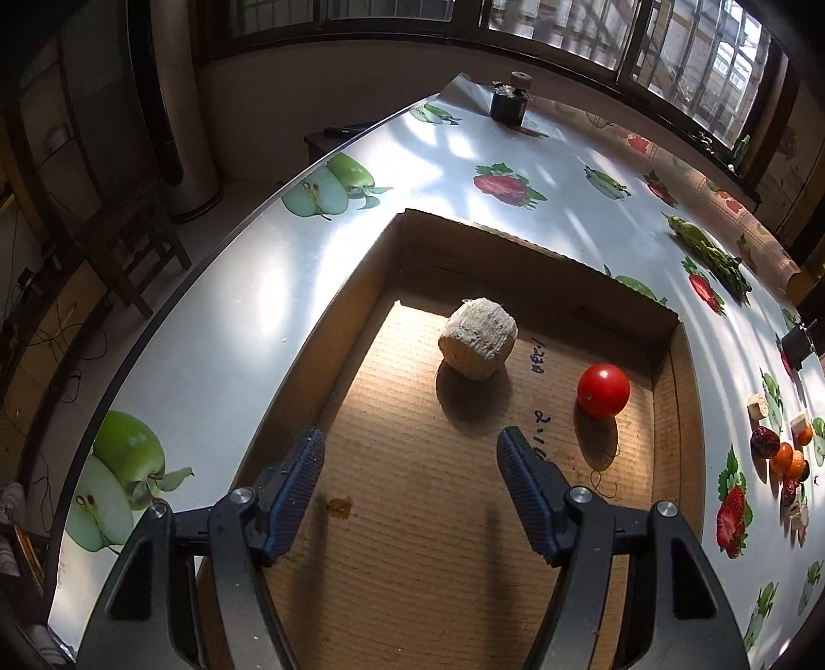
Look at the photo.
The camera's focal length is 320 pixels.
Pulling the tomato near (x=603, y=391) toward the side edge of the photo it's farthest from: right or left?
Left
If you stuck a marker halfway between the tomato near (x=603, y=391) and the beige corn-cob chunk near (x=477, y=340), which side of the marker would the beige corn-cob chunk be on, right or left?
Left
